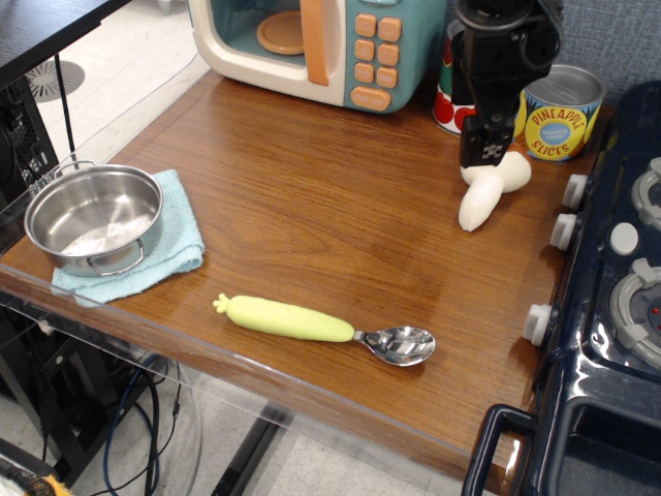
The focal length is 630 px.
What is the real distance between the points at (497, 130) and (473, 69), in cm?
4.0
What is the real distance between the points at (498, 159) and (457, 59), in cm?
7.1
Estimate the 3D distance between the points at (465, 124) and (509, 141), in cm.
2.9
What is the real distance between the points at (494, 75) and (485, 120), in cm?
3.1
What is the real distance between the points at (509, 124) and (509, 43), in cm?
4.8
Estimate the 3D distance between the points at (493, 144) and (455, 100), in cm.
8.8
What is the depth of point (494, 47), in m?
0.348
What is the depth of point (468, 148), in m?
0.386
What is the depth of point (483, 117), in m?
0.359
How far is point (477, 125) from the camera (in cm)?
37.4
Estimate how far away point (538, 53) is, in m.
0.353
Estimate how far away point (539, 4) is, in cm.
33.6
